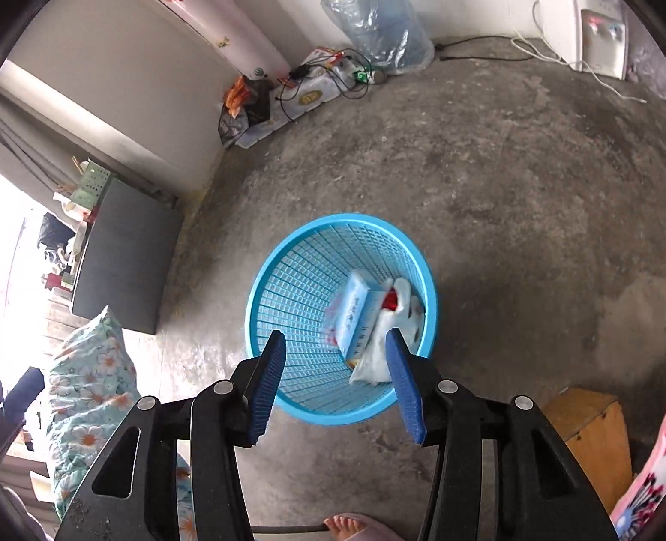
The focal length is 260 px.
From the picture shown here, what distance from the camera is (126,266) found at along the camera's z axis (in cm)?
80.4

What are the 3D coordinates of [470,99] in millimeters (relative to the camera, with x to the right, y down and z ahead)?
(366, -461, 524)

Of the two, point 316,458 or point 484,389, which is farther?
point 316,458

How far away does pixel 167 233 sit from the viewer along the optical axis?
0.975 m

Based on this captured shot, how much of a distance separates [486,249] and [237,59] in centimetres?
103.0

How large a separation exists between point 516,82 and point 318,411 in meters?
0.903

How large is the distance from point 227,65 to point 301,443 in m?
1.519

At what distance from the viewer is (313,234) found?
35.2 cm

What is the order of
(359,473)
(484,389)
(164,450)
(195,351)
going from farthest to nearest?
1. (195,351)
2. (359,473)
3. (484,389)
4. (164,450)

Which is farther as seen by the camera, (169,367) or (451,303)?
(169,367)

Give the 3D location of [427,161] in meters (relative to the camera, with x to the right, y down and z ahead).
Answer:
(0.212, -0.248, 0.534)

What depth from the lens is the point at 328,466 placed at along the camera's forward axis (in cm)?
43.2

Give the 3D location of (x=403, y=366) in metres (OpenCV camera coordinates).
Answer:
(0.026, 0.036, 0.092)

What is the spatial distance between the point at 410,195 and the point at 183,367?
85.3 centimetres

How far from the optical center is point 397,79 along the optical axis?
0.673 meters

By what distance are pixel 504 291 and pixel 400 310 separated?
200 mm

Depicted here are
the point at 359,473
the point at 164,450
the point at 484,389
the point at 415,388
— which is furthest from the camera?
the point at 359,473

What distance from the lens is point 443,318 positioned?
42.4 centimetres

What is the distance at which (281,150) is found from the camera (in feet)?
2.666

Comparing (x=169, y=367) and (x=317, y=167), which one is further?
(x=169, y=367)

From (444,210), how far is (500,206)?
0.117m

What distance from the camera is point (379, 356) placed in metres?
0.377

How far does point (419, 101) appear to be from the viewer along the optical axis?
601mm
